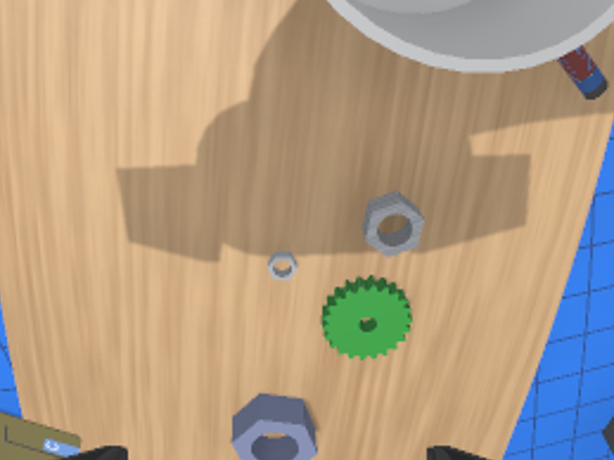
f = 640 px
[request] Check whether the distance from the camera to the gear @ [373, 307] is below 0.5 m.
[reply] yes
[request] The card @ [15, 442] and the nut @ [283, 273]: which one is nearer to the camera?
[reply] the nut
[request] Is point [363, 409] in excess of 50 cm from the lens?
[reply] no
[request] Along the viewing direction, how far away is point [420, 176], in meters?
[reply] ~0.227 m
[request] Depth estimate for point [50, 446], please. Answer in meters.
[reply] ~0.278 m
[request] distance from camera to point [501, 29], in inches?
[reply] ~6.2 in
